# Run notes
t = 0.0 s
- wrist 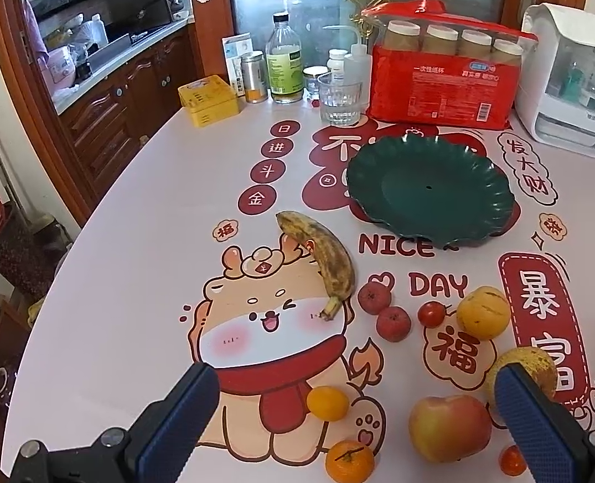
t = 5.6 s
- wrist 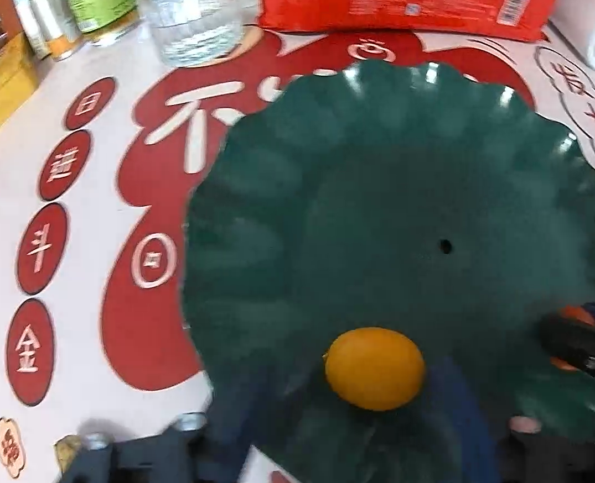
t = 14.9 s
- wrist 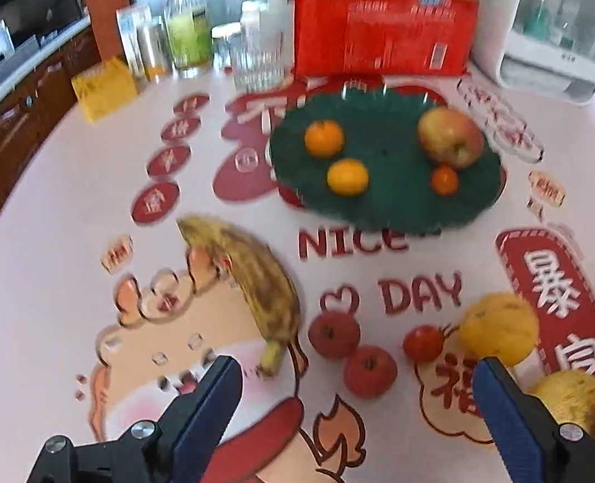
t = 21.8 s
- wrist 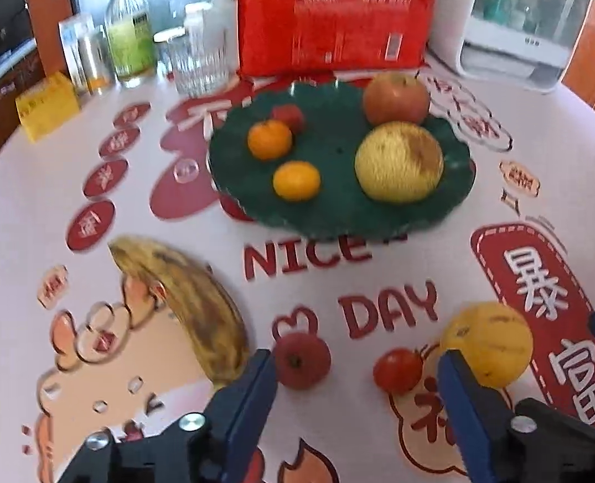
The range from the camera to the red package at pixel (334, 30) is forty centimetres.
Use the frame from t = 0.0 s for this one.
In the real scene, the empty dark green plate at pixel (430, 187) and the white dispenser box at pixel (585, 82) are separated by forty-two centimetres, point to point.
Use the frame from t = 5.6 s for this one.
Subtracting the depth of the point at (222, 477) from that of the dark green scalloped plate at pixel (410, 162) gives eleven centimetres.
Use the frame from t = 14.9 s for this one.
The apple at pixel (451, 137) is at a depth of twenty-nine centimetres.
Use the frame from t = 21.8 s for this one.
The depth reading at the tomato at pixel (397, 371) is seventeen centimetres.
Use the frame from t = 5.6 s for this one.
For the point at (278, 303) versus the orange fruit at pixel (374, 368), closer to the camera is the orange fruit at pixel (374, 368).
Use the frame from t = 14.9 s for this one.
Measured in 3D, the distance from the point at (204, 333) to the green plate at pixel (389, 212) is nineteen centimetres.
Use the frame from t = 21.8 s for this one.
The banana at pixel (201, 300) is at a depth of nineteen centimetres.
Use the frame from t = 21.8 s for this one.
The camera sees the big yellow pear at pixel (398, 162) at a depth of twenty-three centimetres.
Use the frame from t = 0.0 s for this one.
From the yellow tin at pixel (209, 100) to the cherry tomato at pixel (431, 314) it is fifty-nine centimetres.
